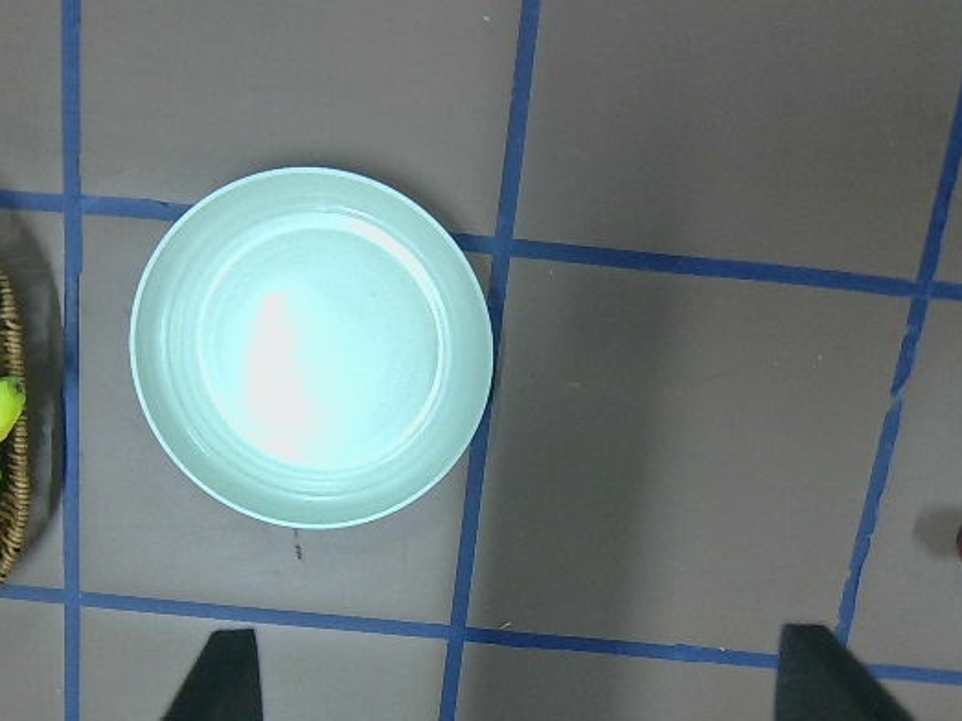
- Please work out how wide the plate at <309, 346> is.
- approx. 19.6cm
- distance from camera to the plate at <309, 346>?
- approx. 47.9cm
